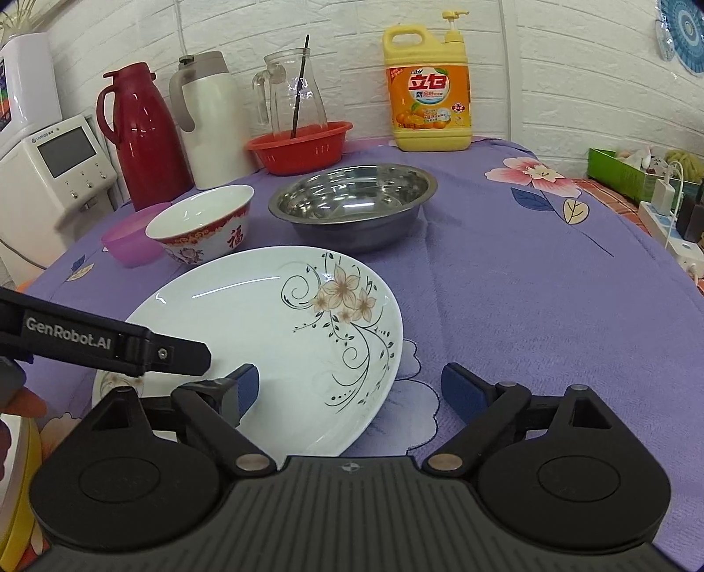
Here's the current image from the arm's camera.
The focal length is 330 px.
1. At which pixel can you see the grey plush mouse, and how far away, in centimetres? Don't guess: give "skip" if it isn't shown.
skip
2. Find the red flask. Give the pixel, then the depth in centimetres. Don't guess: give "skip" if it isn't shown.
<141, 132>, 46.8 cm
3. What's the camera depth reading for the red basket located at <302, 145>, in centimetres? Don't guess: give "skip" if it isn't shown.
46.1 cm
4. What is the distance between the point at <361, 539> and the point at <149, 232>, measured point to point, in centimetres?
30.5 cm
